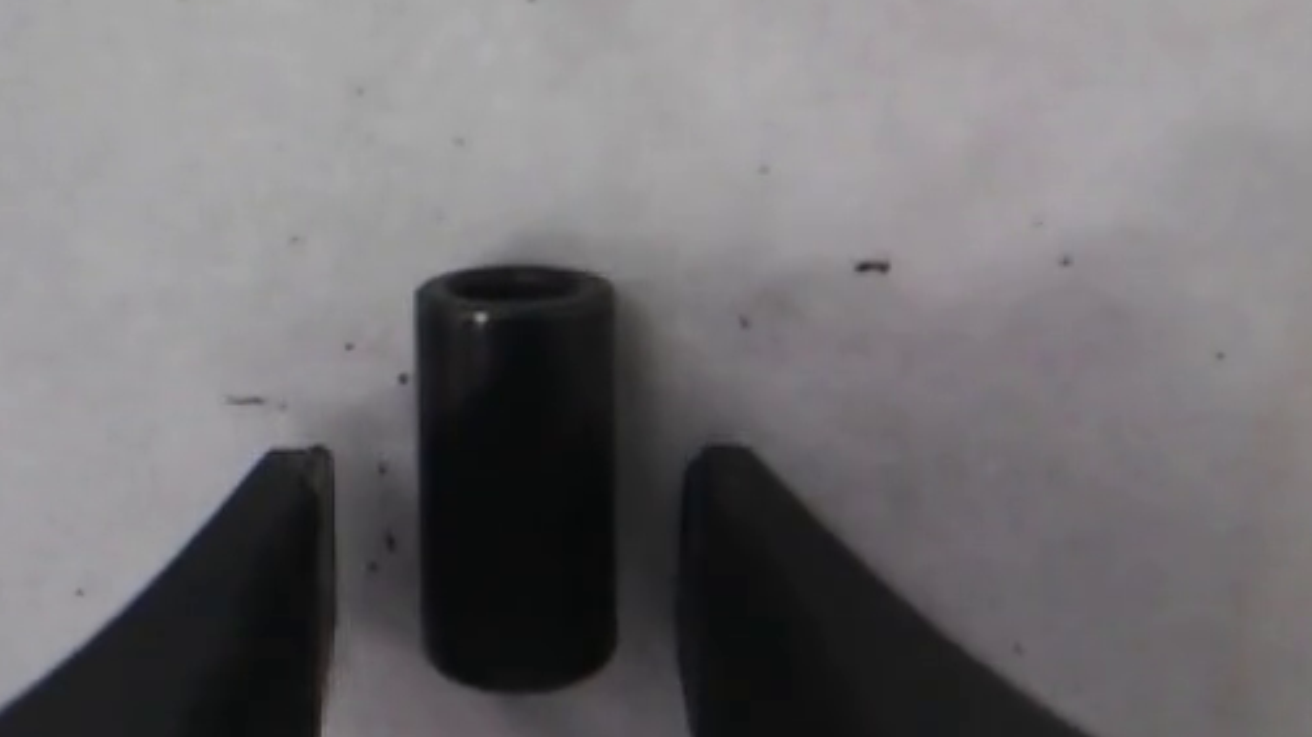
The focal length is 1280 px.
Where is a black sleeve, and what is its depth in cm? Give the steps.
Position in the image: (518, 479)
Opposite edges: (517, 265), (517, 693)
Size in pixels = 693 - 265 = 428 px
Real size ≈ 3.7 cm
Distance from the camera = focal length * real size / size in pixels = 1280 * 3.7 / 428 = 11.1 cm
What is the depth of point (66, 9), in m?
0.123
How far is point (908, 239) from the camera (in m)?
0.111
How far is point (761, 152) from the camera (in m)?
0.112
